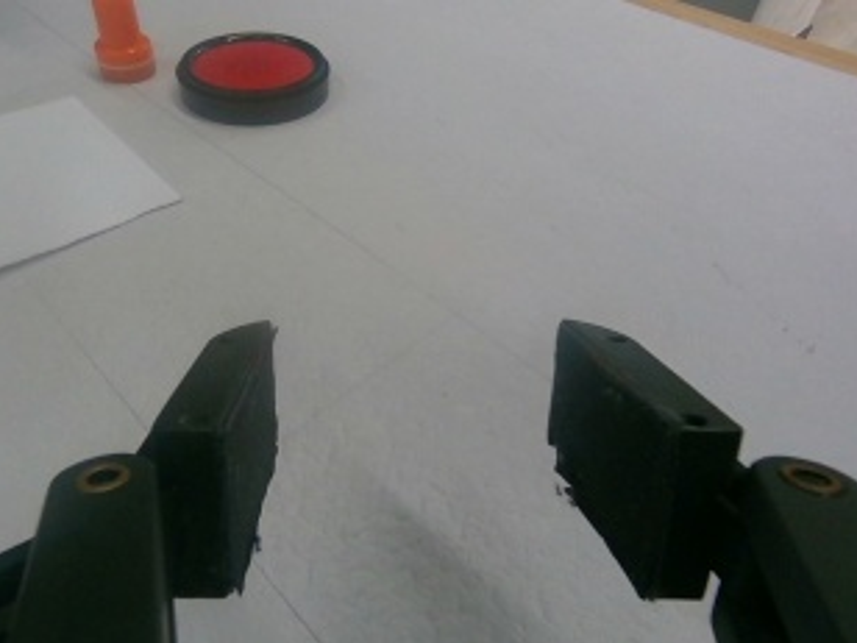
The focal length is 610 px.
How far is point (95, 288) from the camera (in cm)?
18.9
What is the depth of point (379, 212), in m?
0.221
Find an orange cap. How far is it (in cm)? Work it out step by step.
Pixel: (121, 45)
Edge pixels: (95, 42), (148, 39)
Size in pixels = √((148 − 95)² + (42 − 39)²) = 53 px
Real size ≈ 2.3 cm
Distance from the camera = focal length × real size ÷ size in pixels = 610 × 2.3 ÷ 53 = 26.5 cm
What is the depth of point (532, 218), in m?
0.222
